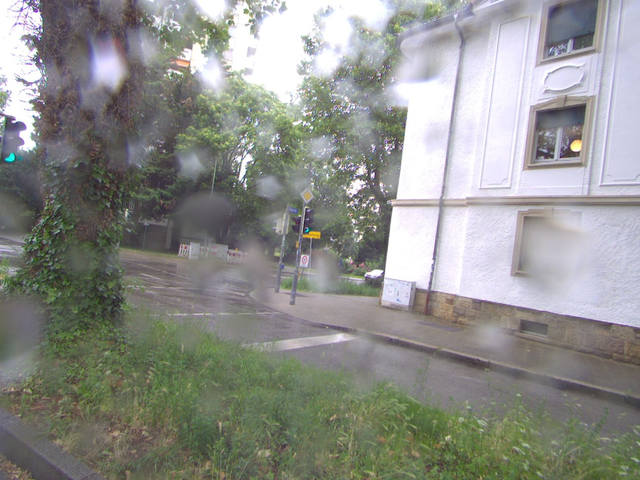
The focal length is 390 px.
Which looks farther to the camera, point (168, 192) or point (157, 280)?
point (168, 192)

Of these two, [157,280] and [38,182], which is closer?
[157,280]

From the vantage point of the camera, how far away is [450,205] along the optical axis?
13596 mm

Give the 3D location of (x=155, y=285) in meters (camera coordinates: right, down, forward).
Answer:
(-5.37, 1.42, 12.56)

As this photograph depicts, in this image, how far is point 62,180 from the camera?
30215 millimetres

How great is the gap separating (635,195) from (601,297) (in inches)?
98.4

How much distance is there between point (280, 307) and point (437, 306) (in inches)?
209

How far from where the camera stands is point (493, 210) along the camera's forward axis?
12.4m

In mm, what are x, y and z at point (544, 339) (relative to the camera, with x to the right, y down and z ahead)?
(6026, 2593, 10929)

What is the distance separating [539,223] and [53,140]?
32.7 m

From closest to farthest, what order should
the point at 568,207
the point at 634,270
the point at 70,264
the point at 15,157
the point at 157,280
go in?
1. the point at 70,264
2. the point at 15,157
3. the point at 634,270
4. the point at 568,207
5. the point at 157,280

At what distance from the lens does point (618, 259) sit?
10.2 metres

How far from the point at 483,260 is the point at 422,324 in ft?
9.09

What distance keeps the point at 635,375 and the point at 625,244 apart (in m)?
3.19

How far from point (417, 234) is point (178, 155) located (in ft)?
81.2

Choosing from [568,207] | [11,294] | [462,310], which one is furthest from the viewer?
[462,310]

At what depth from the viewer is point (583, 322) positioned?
10.4 meters

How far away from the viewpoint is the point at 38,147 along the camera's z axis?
3287cm

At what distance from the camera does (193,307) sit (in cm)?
930

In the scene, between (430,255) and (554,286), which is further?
(430,255)

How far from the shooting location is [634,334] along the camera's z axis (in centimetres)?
970

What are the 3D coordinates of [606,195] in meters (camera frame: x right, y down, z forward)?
(7.26, -1.08, 10.48)

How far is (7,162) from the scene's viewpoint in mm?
6737
